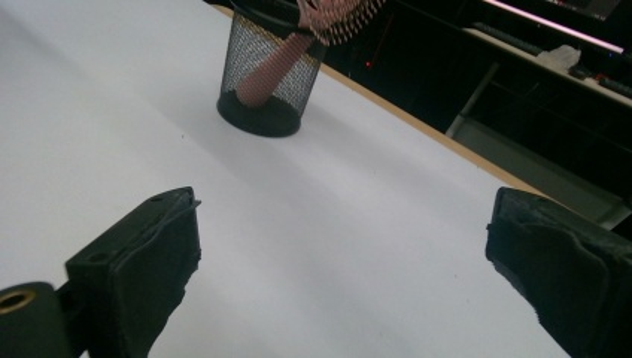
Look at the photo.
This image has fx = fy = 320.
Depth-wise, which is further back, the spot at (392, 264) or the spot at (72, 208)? spot at (392, 264)
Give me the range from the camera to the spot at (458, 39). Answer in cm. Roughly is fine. 101
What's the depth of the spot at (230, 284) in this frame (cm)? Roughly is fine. 17
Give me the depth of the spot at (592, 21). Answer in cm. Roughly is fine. 124
